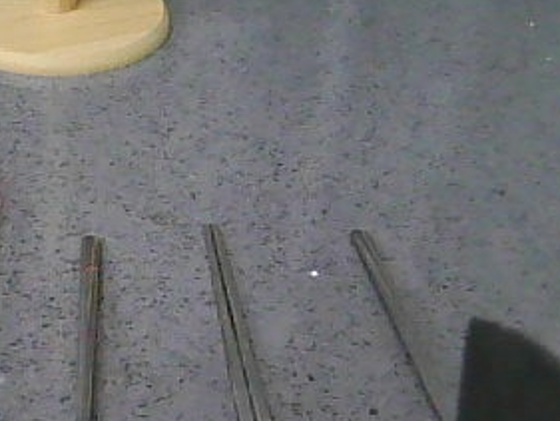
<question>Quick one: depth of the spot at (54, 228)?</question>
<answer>roughly 456 millimeters</answer>
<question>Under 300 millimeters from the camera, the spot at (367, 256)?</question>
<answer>no</answer>
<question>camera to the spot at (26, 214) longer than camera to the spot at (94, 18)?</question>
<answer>no</answer>
